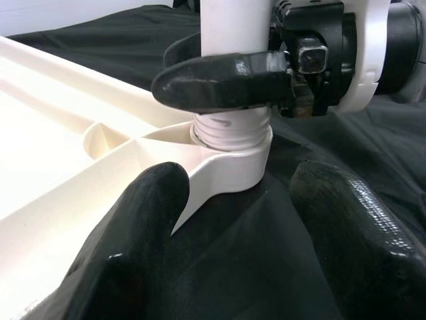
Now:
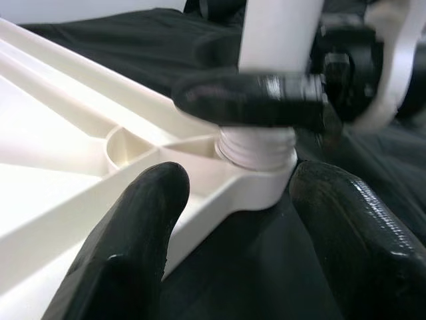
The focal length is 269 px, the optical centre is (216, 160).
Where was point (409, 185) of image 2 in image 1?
[398, 154]
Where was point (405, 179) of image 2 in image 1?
[394, 149]
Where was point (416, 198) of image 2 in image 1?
[404, 166]
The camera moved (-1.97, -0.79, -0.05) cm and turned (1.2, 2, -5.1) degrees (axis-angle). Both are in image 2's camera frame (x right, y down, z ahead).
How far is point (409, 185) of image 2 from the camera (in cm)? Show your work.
Match in image 1: (398, 154)
Lens distortion: small
With the camera's turn undone = (398, 154) rotated by (-1.2, -2, 5.1) degrees = (384, 175)
Parallax in x = 384 - 409 = -25 px
Pixels from centre = 384 - 216 = 168 px
Depth = (focal length * move right - pixels from centre * move ahead) / parallax = (269 * (-1.97) - 168 * (-0.05)) / (-25) = (-529.93 - (-8.4)) / (-25) = -521.53 / (-25) = 20.9 cm
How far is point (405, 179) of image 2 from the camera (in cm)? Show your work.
Match in image 1: (394, 149)
Lens distortion: small
With the camera's turn undone = (394, 149) rotated by (-1.2, -2, 5.1) degrees = (381, 170)
Parallax in x = 381 - 405 = -24 px
Pixels from centre = 381 - 216 = 165 px
Depth = (focal length * move right - pixels from centre * move ahead) / parallax = (269 * (-1.97) - 165 * (-0.05)) / (-24) = (-529.93 - (-8.25)) / (-24) = -521.68 / (-24) = 21.7 cm
